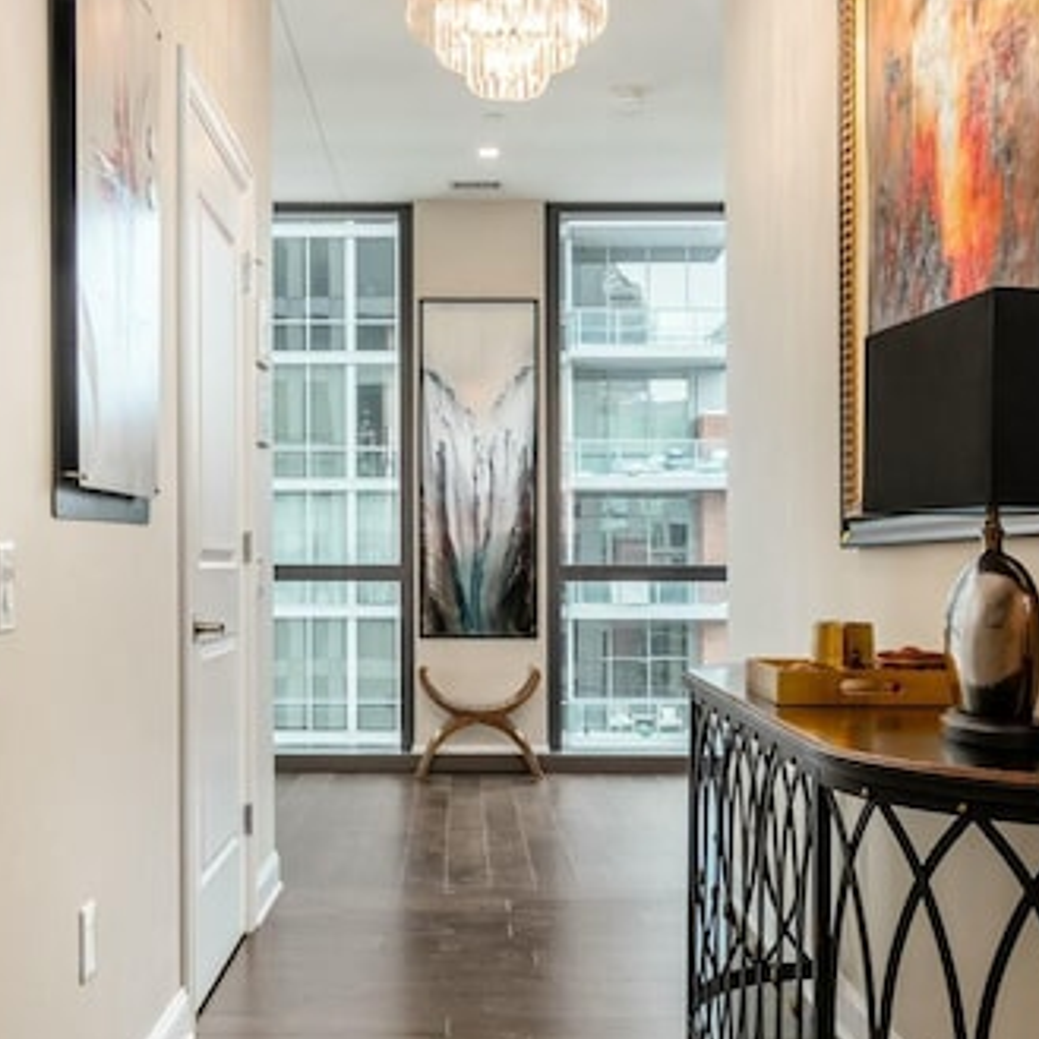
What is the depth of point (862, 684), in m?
1.922
